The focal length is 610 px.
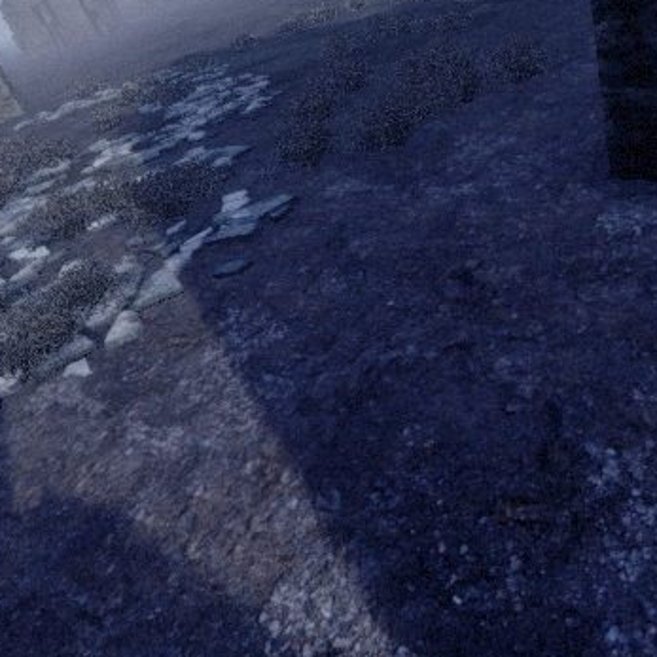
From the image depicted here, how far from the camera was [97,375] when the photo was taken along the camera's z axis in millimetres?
5318

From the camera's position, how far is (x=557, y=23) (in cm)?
917

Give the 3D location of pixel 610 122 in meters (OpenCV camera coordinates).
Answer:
(2.25, -1.65, 4.40)

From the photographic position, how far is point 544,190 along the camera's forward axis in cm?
499

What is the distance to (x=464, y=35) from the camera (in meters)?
10.7

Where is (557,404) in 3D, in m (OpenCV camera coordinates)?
(1.23, 0.40, 3.18)

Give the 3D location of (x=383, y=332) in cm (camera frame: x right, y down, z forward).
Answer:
(40, 1, 428)

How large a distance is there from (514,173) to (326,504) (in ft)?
11.9

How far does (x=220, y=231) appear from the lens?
668 cm

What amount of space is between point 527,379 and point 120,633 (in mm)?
2350

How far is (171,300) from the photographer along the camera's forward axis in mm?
5950

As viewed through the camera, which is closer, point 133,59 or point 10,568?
point 10,568

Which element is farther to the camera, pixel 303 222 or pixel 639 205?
pixel 303 222

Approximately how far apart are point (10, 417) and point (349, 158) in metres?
4.37

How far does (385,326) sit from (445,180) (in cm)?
225

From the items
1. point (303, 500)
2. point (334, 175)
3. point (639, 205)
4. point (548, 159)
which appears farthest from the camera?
point (334, 175)

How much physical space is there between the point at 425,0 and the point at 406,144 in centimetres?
1071

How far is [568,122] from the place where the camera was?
19.4 feet

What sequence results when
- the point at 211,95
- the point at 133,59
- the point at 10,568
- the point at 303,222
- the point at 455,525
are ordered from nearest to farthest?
the point at 455,525 < the point at 10,568 < the point at 303,222 < the point at 211,95 < the point at 133,59

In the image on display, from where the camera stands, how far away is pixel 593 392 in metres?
3.13

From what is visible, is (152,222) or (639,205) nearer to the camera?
(639,205)

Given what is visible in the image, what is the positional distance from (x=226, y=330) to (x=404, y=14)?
12937 mm

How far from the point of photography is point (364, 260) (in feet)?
17.0
